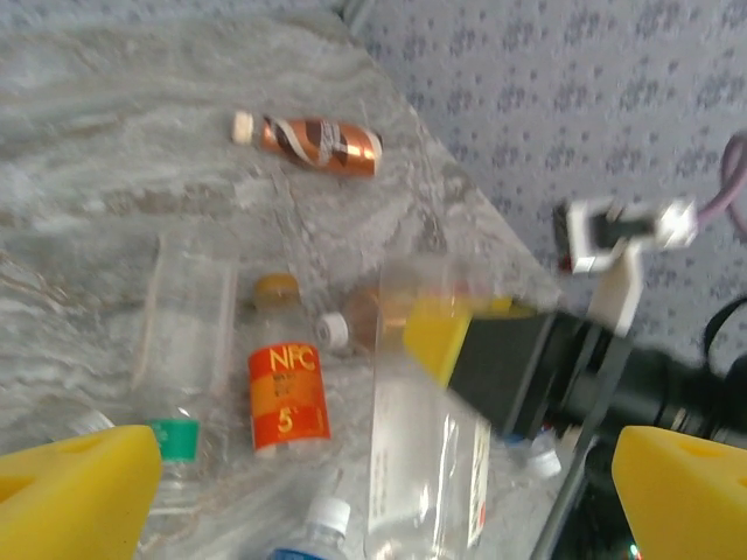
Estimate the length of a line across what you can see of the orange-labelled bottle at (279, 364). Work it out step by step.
Physical size ≈ 5.5 cm
Opposite edges: (248, 367), (319, 361)
Size in pixels = √((319 - 248)² + (367 - 361)²) = 71 px
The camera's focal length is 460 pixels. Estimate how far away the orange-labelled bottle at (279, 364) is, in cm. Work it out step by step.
Distance = focal length · physical size / size in pixels = 460 · 5.5 / 71 = 35.6 cm
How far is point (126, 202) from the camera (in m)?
0.403
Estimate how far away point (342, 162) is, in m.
0.515
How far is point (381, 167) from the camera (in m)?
0.609
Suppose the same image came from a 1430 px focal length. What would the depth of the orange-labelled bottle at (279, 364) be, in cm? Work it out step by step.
Distance = focal length · physical size / size in pixels = 1430 · 5.5 / 71 = 110.8 cm
